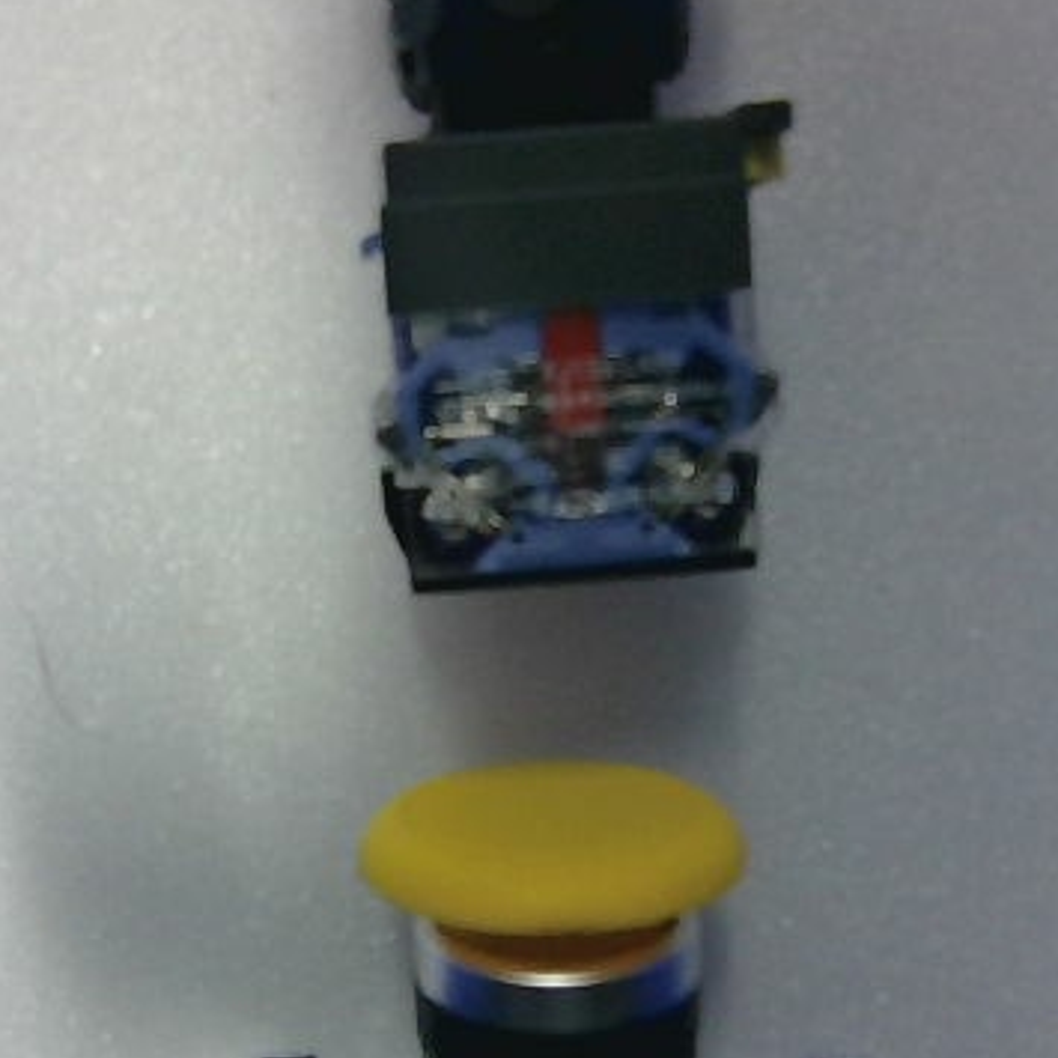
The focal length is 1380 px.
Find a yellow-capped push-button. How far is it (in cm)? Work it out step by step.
Location: (520, 850)
Edges: (361, 855), (739, 840)
Size in the image = sqrt((739 - 361)^2 + (855 - 840)^2) = 378 px
True size ≈ 3.9 cm
Distance from the camera = focal length * true size / size in the image = 1380 * 3.9 / 378 = 14.2 cm
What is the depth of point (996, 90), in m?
0.147
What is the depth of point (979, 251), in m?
0.150
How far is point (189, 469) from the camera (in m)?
0.153
